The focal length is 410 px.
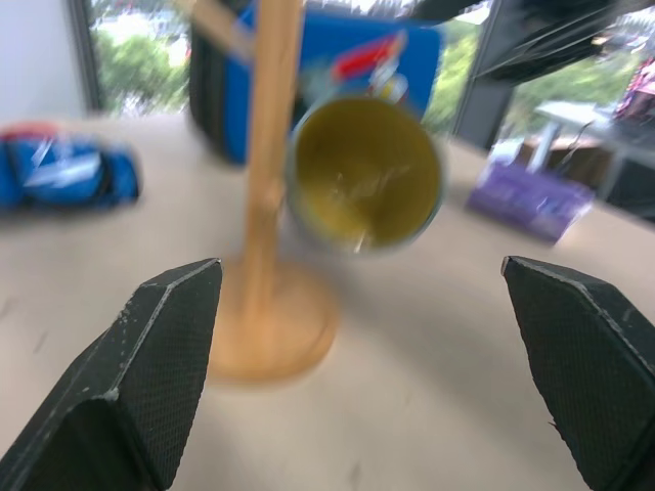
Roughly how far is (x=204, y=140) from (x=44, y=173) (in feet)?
0.840

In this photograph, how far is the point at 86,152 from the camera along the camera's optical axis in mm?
348

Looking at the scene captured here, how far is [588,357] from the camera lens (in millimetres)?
70

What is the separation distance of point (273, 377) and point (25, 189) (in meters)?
0.268

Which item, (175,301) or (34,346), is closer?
(175,301)

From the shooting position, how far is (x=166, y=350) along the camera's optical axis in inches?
2.69

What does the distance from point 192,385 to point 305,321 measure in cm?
20.8

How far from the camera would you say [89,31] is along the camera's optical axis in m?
0.836

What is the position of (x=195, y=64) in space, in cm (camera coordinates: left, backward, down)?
(16.5, -50.1, -22.9)

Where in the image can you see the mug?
(366, 172)

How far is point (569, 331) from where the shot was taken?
75 mm

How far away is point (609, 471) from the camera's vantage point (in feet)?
0.208

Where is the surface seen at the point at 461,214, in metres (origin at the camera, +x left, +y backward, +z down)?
(-0.161, -0.487, -0.040)

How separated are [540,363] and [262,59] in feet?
0.577

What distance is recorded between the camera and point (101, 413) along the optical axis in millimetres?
55

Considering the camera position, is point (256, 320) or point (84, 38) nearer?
point (256, 320)

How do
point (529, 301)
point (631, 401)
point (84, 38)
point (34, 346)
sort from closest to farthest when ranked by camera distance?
point (631, 401) → point (529, 301) → point (34, 346) → point (84, 38)

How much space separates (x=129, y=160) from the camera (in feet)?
1.261
